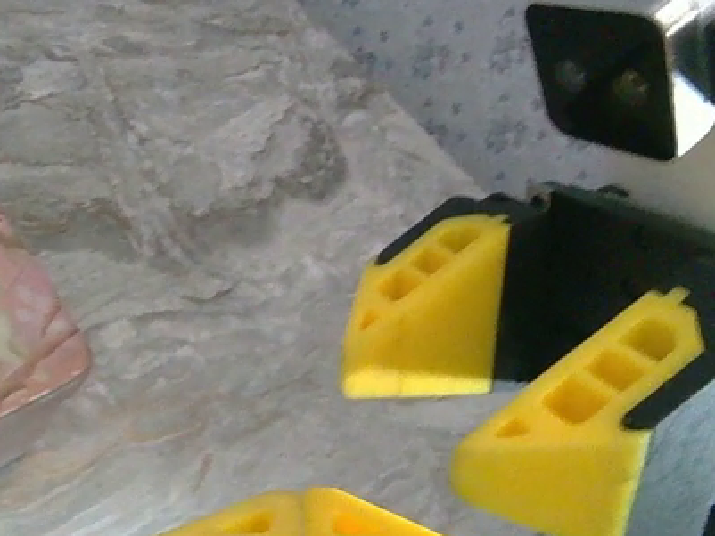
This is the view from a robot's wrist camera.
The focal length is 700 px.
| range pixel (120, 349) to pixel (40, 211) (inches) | 4.0 |
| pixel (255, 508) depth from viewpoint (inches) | 3.3 |
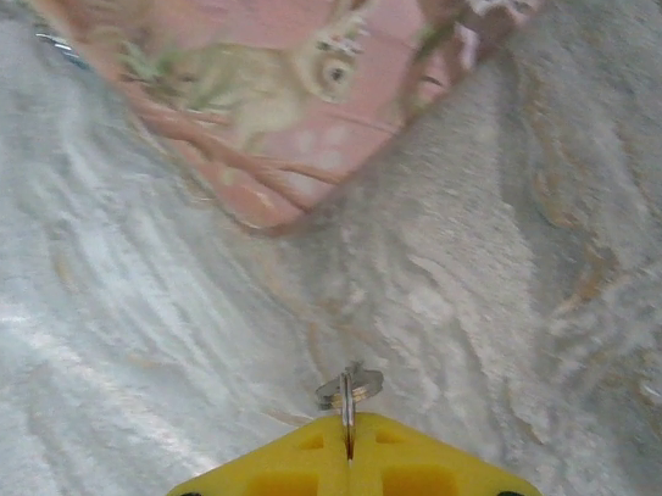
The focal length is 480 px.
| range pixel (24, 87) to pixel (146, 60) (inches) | 5.0 |
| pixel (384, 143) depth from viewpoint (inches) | 6.2 |
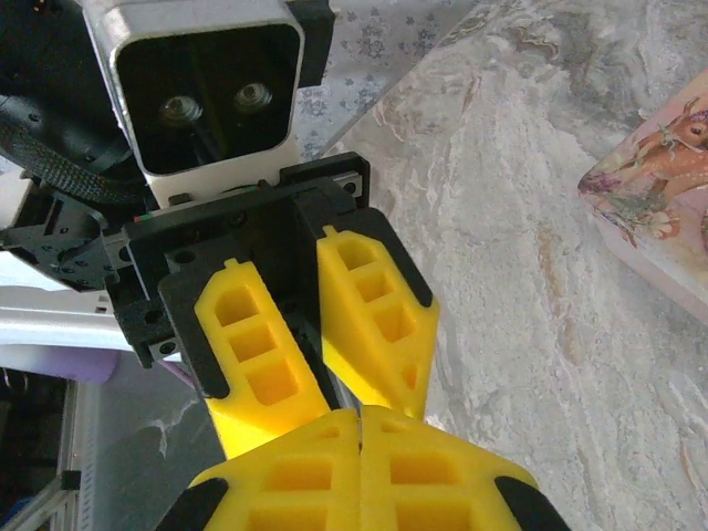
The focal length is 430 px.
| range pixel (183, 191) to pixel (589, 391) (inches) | 11.8 |
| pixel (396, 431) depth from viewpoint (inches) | 3.2 |
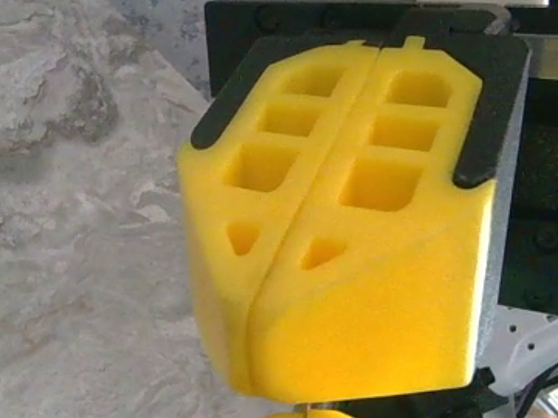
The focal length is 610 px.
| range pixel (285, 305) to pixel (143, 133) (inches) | 22.0 |
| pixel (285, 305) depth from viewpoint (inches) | 3.0 |
